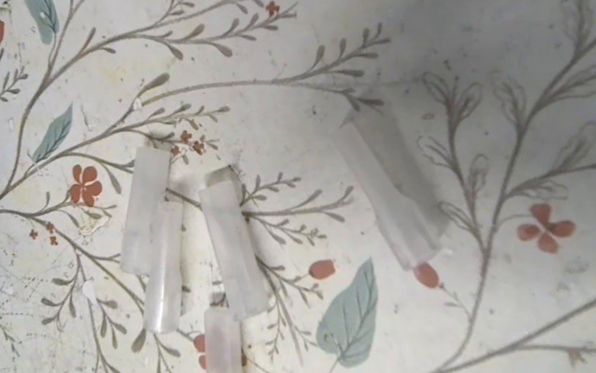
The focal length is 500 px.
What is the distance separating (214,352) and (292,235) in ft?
0.15

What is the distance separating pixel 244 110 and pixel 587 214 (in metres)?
0.10

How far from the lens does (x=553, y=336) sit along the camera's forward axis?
0.14 m

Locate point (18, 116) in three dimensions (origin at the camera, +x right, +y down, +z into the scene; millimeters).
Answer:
(-112, -26, 189)

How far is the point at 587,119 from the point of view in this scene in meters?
0.13

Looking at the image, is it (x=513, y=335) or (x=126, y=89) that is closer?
(x=513, y=335)

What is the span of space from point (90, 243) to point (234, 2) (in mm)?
102

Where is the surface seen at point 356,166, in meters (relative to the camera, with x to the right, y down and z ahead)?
(0.015, -0.006, 0.140)

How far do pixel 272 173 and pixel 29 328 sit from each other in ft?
0.42

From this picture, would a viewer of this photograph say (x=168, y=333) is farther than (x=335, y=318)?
Yes

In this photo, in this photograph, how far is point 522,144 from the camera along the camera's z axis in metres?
0.13

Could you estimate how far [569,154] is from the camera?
0.427ft

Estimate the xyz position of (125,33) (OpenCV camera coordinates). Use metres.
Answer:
(-0.061, -0.050, 0.166)

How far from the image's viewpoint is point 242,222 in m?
0.16

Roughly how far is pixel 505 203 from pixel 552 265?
1.9cm

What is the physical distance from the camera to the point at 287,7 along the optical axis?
0.15m

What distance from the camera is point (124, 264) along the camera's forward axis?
16.8cm

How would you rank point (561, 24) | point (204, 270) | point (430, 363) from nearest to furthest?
point (561, 24)
point (430, 363)
point (204, 270)

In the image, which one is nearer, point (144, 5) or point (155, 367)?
point (144, 5)

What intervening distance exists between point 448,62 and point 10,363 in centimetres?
20.9

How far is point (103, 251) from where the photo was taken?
18.6cm

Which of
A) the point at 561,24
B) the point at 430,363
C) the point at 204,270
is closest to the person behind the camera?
the point at 561,24

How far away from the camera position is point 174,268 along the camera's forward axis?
6.59 inches
